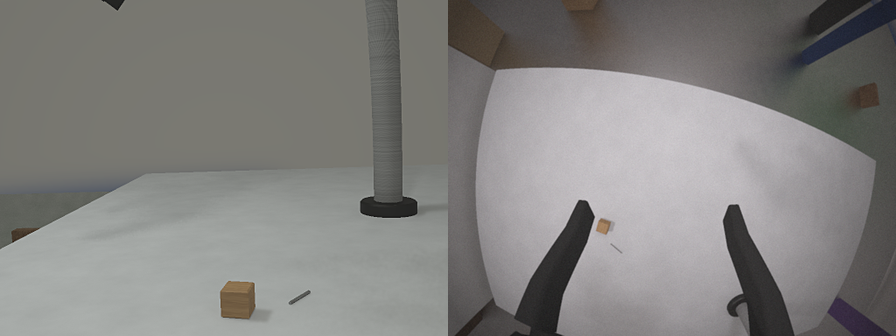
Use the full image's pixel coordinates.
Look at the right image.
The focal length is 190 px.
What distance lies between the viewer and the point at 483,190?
0.370 meters

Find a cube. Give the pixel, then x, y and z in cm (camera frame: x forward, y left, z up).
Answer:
(602, 226), at (38.6, 15.0, -12.7)

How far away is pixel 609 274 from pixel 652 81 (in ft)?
1.583

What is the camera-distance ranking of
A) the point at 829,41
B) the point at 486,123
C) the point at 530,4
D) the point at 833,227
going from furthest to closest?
the point at 530,4 > the point at 829,41 > the point at 833,227 > the point at 486,123

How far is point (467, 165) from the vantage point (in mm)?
355

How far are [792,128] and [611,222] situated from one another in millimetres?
524

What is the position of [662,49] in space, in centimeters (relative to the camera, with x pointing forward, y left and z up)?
(99.0, 5.7, 70.6)

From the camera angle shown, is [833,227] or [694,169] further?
[833,227]

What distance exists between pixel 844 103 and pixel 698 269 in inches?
72.44

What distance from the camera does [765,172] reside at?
44.2cm

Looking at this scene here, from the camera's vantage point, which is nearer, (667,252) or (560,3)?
(667,252)

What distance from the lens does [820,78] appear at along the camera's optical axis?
1.107 m

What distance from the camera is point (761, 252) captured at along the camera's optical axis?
17.87 inches

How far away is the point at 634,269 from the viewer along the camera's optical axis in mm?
423

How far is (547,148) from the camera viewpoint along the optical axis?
0.390m

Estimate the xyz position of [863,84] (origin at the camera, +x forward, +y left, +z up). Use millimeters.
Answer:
(1180, -2095, 913)

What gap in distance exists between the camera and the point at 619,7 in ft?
3.092

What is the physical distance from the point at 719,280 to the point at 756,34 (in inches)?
57.91
